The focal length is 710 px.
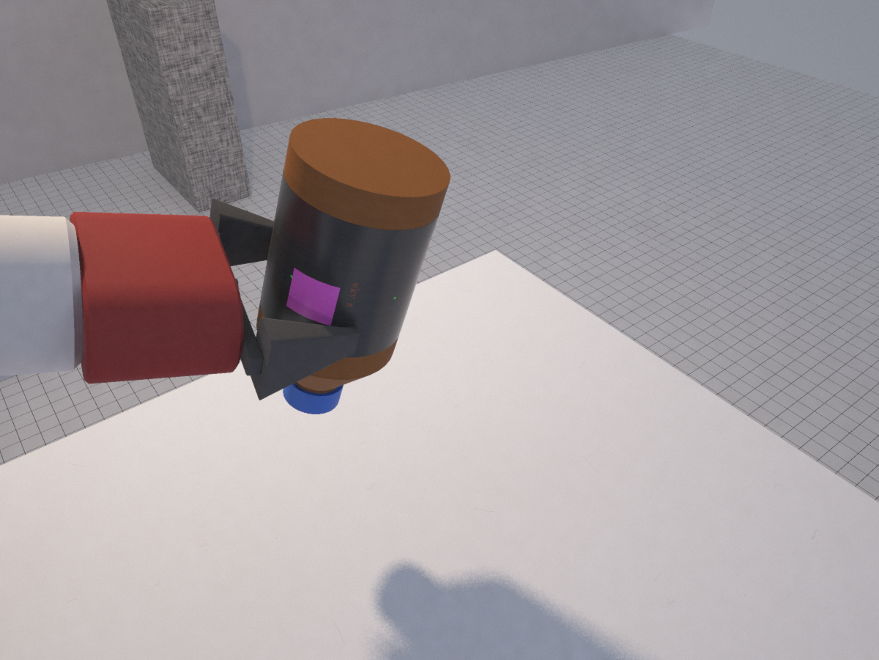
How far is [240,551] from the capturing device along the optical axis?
0.399 metres

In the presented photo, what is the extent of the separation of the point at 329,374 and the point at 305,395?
0.130 feet

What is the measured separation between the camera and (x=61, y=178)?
2.796 meters

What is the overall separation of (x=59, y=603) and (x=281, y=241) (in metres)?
0.240

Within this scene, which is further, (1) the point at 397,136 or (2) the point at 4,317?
(1) the point at 397,136

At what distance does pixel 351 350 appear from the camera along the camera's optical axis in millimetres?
306

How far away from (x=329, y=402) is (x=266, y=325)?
3.85 inches

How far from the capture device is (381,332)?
318 mm

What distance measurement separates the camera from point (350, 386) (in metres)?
0.503

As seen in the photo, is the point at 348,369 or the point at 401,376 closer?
the point at 348,369

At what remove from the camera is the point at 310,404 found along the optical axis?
0.358 meters

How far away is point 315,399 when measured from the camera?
0.356 meters

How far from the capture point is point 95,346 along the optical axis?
0.250 m

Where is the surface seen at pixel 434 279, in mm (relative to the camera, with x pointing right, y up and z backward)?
(-4, 44, -606)

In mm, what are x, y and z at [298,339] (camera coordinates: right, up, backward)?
(-55, -4, -277)

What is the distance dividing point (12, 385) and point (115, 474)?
170.6cm

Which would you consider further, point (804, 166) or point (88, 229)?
point (804, 166)
